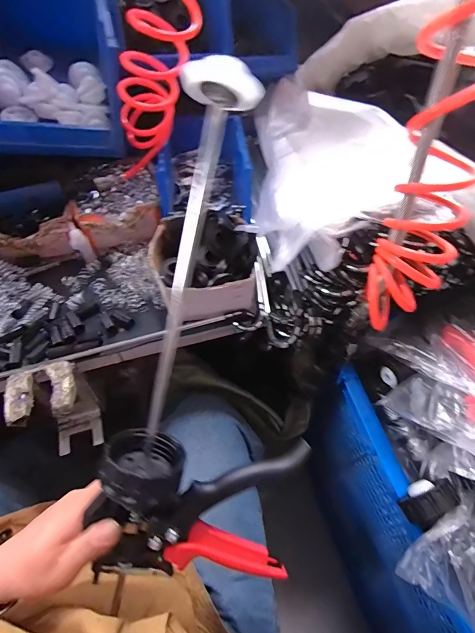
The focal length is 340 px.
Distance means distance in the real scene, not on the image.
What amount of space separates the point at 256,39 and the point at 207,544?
898mm

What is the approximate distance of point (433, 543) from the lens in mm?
381

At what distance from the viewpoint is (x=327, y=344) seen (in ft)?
1.763

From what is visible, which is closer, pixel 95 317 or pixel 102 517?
pixel 102 517

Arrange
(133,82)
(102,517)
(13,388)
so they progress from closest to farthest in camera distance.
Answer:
(102,517), (13,388), (133,82)

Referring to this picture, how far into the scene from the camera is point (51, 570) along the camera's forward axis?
27.2 cm

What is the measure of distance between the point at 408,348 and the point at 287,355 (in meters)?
0.241

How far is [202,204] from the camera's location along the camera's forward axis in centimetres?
24.8

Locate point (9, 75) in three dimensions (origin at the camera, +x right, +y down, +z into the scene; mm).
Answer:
(-359, -380, 533)

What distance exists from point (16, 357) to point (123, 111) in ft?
1.355

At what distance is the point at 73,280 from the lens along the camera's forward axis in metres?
0.528

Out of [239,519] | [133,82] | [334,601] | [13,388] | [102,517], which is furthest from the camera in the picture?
[334,601]

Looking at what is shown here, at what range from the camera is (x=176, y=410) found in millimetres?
576

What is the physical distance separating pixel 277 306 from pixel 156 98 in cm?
38.9

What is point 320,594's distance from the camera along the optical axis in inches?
29.26

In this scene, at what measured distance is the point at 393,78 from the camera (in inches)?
21.87

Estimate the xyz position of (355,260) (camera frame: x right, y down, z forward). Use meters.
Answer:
(0.151, -0.071, 0.430)

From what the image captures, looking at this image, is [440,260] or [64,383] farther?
[64,383]

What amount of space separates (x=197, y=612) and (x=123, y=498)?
26.1cm

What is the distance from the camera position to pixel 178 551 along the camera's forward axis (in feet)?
1.005

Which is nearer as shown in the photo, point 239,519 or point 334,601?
point 239,519

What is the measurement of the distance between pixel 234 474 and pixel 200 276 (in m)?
0.272

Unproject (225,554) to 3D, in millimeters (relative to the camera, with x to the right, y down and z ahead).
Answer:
(-12, 232, 329)
